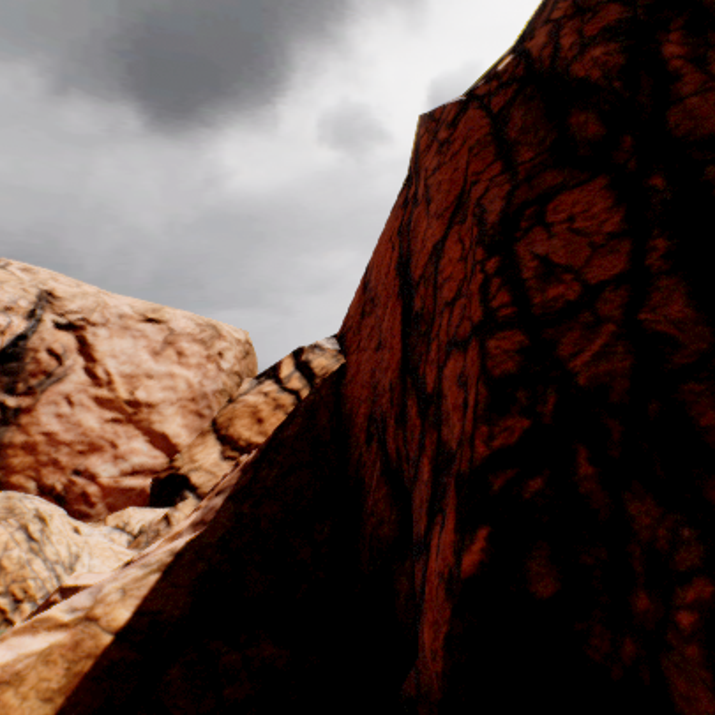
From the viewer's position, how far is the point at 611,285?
5554mm

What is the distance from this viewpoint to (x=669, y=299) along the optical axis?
508 cm

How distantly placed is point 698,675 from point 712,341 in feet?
8.56

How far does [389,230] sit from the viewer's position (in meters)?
12.6

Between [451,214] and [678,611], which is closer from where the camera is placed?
[678,611]

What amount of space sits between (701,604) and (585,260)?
329cm

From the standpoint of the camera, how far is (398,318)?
33.8 ft

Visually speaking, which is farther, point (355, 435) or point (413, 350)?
point (355, 435)

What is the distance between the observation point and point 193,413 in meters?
40.3

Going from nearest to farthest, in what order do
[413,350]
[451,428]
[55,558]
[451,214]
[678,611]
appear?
[678,611]
[451,428]
[451,214]
[413,350]
[55,558]

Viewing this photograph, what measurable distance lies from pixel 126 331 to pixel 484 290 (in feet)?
126

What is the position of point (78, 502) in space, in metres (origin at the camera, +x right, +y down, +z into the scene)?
(-16.89, 8.61, 35.49)

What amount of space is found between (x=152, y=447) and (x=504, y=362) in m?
36.3

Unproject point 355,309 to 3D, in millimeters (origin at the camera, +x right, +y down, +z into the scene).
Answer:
(-21, -1232, 13877)

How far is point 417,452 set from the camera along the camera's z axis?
26.1ft

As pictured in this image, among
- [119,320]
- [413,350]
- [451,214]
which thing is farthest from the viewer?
[119,320]

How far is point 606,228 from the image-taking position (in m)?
5.97

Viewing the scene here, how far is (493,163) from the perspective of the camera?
780cm

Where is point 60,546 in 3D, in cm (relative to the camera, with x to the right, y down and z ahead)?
(-1324, 831, 2634)

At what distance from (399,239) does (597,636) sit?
783 centimetres

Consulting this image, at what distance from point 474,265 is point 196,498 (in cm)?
3157

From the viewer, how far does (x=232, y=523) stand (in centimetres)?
1171

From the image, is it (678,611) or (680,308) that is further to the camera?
(680,308)
